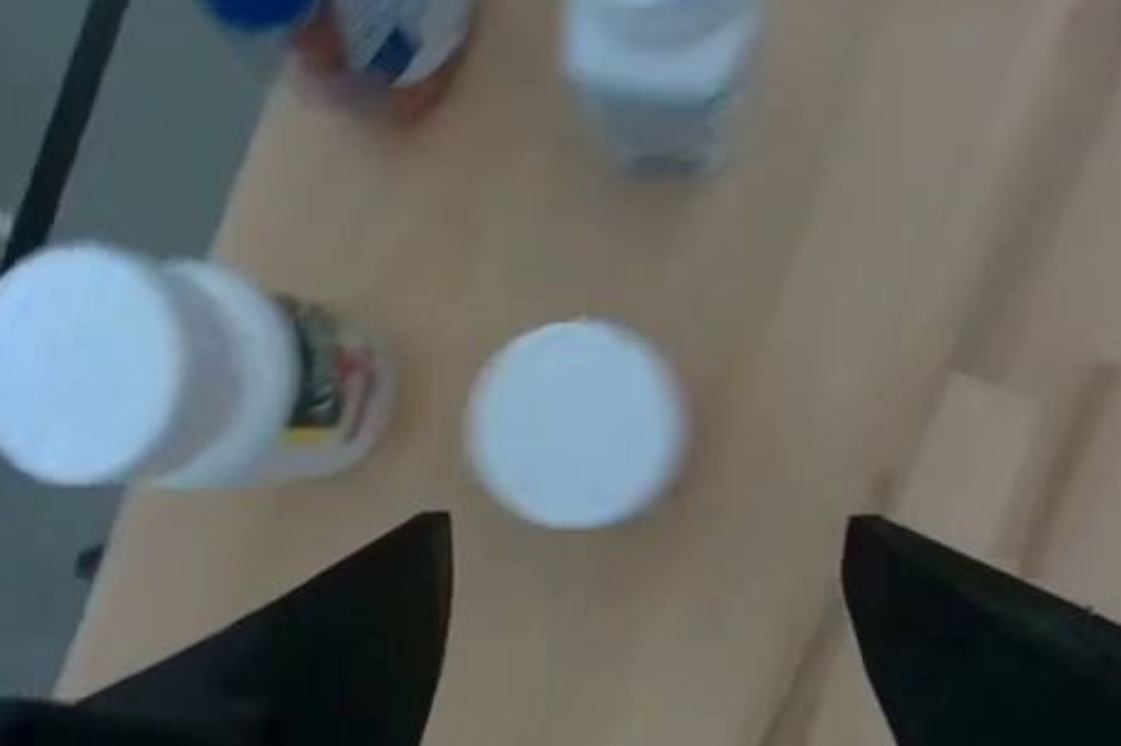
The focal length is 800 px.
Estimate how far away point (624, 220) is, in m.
0.216
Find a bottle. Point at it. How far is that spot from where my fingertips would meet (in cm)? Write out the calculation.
Where the fingertips would meet: at (665, 557), depth: about 11.0 cm
Bottle: at (580, 424), depth: about 14.4 cm
Forward = object depth - fingertip depth = 14.4 - 11.0 = 3.4 cm
Right of the fingertips: about -1.2 cm
Down from the fingertips: about -1.8 cm
Total distance = sqrt(forward^2 + right^2 + down^2) = sqrt(3.4^2 + (-1.2)^2 + (-1.8)^2) = 4.0 cm
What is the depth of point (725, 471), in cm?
21.3
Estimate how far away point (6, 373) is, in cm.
14.2
